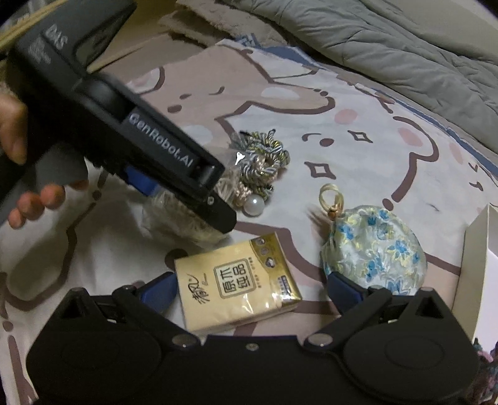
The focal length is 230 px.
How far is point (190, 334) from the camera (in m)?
0.058
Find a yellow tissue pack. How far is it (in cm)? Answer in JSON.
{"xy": [242, 283], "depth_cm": 14.3}
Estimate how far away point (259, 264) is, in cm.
14.9
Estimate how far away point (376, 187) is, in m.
0.226
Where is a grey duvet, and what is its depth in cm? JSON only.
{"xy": [372, 40], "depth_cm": 41.3}
